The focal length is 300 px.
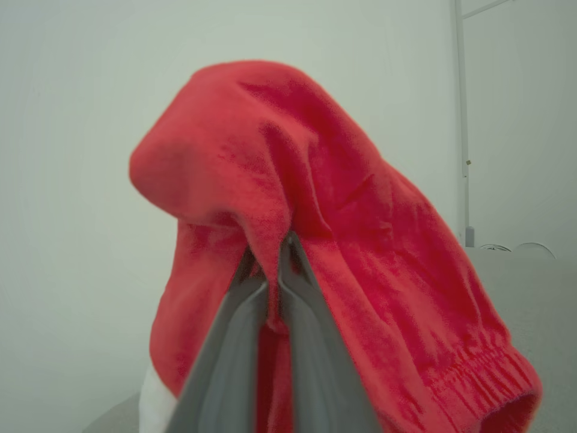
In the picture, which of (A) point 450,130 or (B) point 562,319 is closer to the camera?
(B) point 562,319

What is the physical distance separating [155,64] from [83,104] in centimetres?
13.9

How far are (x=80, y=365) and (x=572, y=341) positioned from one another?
0.796 metres

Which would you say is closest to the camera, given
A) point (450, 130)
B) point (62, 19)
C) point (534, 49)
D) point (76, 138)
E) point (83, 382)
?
point (62, 19)

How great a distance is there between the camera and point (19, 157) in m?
0.431

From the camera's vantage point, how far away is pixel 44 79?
0.422 metres

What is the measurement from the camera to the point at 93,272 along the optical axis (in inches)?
21.18

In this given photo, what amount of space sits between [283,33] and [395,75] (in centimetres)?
40.0

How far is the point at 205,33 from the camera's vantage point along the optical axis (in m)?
0.519

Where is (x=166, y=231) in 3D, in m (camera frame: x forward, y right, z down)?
(0.615, -0.259, 0.031)

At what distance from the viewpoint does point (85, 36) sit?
41.7cm

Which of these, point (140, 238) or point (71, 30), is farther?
point (140, 238)

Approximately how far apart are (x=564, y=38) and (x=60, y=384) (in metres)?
1.410

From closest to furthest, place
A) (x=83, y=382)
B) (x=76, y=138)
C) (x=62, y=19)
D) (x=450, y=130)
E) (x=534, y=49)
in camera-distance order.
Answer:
(x=62, y=19) < (x=76, y=138) < (x=83, y=382) < (x=534, y=49) < (x=450, y=130)

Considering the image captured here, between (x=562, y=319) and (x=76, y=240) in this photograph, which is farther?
(x=76, y=240)

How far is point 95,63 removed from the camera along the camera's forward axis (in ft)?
1.453

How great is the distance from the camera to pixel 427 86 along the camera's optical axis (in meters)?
0.956

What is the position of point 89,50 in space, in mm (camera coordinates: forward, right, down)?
(430, -311, -261)

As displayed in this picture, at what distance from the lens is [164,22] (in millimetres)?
472

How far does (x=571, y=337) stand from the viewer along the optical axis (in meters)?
0.384

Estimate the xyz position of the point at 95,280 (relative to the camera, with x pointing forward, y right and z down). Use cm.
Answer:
(54.4, -37.3, 12.5)

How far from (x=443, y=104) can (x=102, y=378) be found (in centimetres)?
122.9

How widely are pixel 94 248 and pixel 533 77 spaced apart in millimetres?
1185
